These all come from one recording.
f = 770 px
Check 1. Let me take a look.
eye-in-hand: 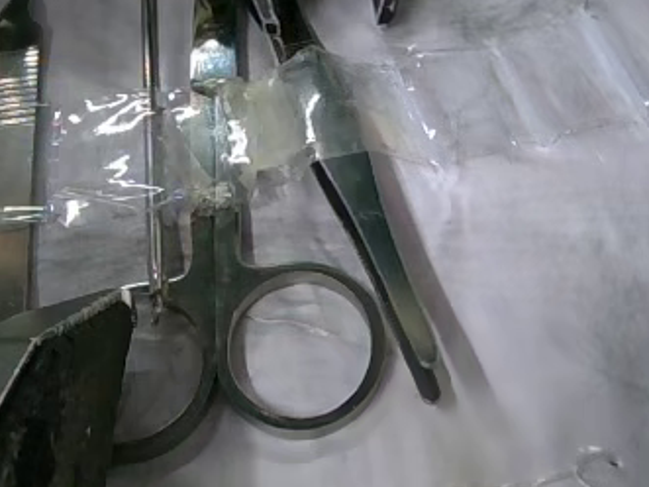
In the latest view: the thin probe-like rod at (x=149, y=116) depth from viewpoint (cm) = 13.1
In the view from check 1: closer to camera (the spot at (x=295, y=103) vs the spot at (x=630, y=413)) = spot at (x=630, y=413)
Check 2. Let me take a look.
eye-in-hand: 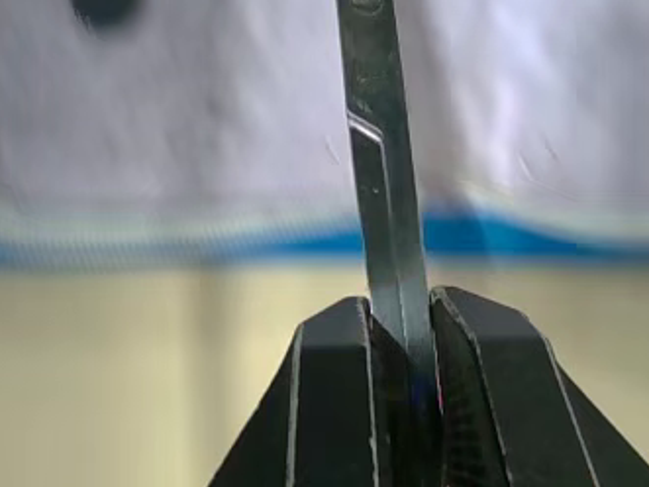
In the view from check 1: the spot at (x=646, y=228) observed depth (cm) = 11.3
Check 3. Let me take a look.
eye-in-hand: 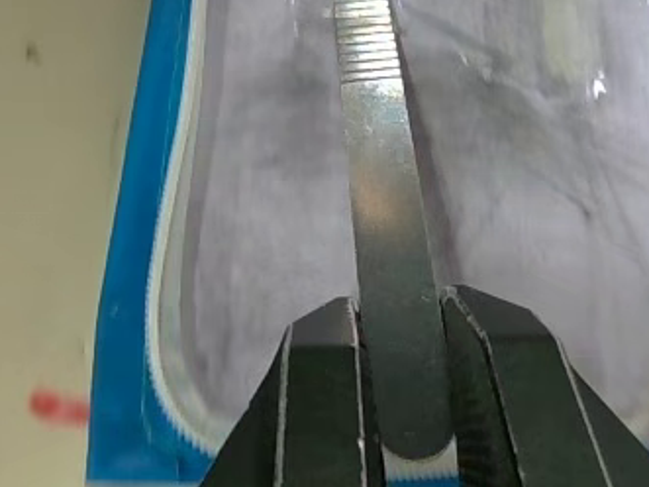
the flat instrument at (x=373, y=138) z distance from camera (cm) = 12.3
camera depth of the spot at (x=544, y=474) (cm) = 6.3
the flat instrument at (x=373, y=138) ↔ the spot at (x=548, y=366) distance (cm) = 5.8
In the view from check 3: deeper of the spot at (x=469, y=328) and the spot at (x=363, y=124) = spot at (x=363, y=124)
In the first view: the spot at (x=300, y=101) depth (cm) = 13.0
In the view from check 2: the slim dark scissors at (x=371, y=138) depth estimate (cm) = 11.2
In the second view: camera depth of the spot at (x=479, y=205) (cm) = 13.3
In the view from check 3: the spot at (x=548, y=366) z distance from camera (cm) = 7.5
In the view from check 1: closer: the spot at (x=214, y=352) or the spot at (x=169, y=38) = spot at (x=214, y=352)
